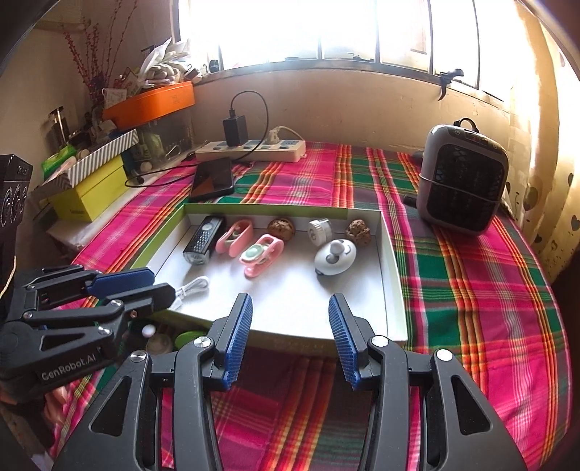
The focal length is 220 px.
Depth reading at the spot at pixel [427, 151] (inches)? No need to be exact. Return JSON.
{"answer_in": 8}

What's the as-the-crow-flies distance from the spot at pixel [144, 265] to the spot at pixel [216, 158] (inches)? No need to be exact. Return JSON.
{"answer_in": 13}

Estimate the distance that separates the spot at pixel [274, 206] and the spot at pixel [300, 156]. (Unit: inches) No need to be exact. Return JSON.
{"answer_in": 9}

Depth to the spot at pixel [144, 265], please. (Unit: inches) No need to be exact. Return JSON.
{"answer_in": 8}

Guess how far the spot at pixel [127, 159] is from the lens. (Unit: inches) No need to be exact. Return JSON.
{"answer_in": 19}

